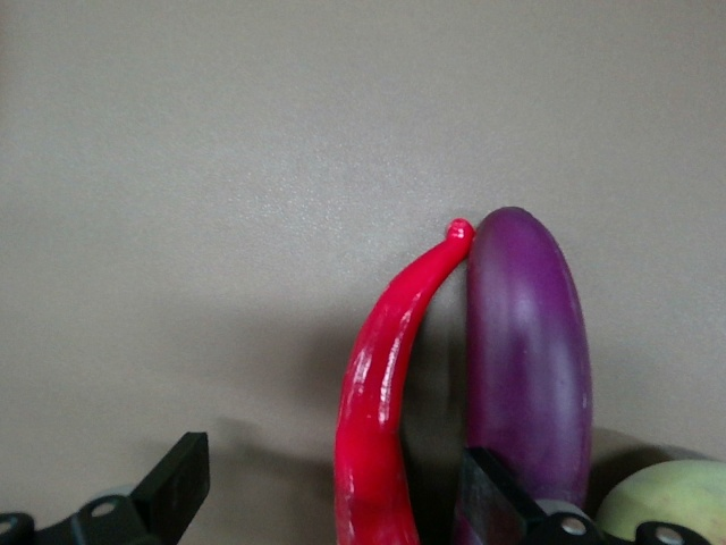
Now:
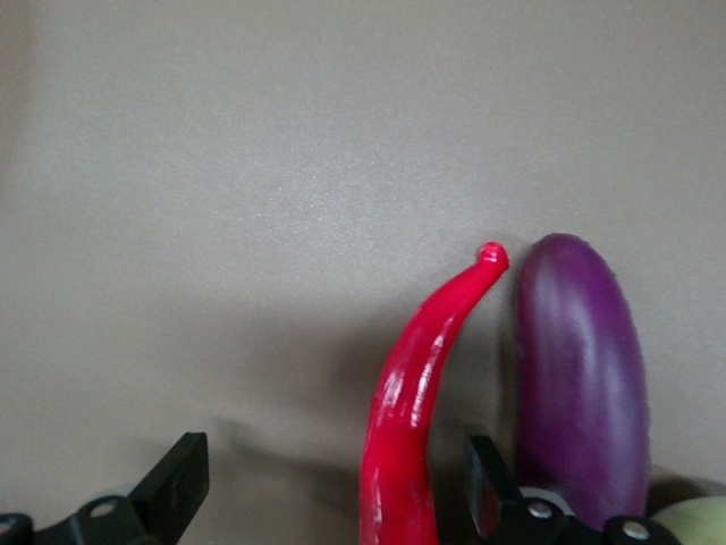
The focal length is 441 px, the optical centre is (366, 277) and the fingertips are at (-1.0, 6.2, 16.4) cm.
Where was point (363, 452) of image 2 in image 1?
[335, 438]
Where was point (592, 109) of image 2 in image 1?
[557, 85]
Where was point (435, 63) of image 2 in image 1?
[399, 44]
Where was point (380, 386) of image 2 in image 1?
[348, 367]
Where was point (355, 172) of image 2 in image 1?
[323, 154]
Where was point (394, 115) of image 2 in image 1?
[359, 97]
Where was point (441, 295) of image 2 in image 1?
[409, 274]
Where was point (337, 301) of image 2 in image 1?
[309, 283]
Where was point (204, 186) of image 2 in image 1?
[175, 173]
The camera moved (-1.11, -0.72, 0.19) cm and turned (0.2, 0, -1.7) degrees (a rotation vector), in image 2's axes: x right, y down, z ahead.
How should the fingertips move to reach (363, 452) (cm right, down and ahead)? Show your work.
Match in image 1: (335, 438)
Lens distortion: small
Without the rotation = (335, 438) rotated by (-0.2, 0, 1.7) degrees = (330, 439)
Disparity in x = 330 - 363 = -33 px
Pixels from centre = 330 - 366 = -36 px
Depth = (focal length * move right - pixels from centre * move ahead) / disparity = (441 * (-1.11) - (-36) * 0.19) / (-33) = (-489.51 - (-6.84)) / (-33) = -482.67 / (-33) = 14.6 cm
Right of the camera = (x - centre x) * depth / focal length = (363 - 366) * 14.6 / 441 = -0.1 cm
Down from the camera = (y - centre y) * depth / focal length = (452 - 277) * 14.6 / 441 = 5.8 cm
Offset = (right, down, depth) - fingertips = (-0.1, 5.8, 14.6) - (-1.0, 6.2, 16.4) = (0.9, -0.4, -1.8) cm
Would the fingertips close on that exact spot? yes
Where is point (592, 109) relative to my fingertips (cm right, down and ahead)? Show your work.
Match in image 1: (557, 85)
Lens distortion: small
Without the rotation = (557, 85) rotated by (-0.2, 0, 1.7) degrees = (562, 93)
Disparity in x = 562 - 592 = -30 px
Pixels from centre = 562 - 366 = 196 px
Depth = (focal length * move right - pixels from centre * move ahead) / disparity = (441 * (-1.11) - 196 * 0.19) / (-30) = (-489.51 - 37.24) / (-30) = -526.75 / (-30) = 17.6 cm
Right of the camera = (x - centre x) * depth / focal length = (592 - 366) * 17.6 / 441 = 9.0 cm
Down from the camera = (y - centre y) * depth / focal length = (109 - 277) * 17.6 / 441 = -6.7 cm
Offset = (right, down, depth) - fingertips = (9.0, -6.7, 17.6) - (-1.0, 6.2, 16.4) = (10.0, -12.9, 1.2) cm
Would the fingertips close on that exact spot? no
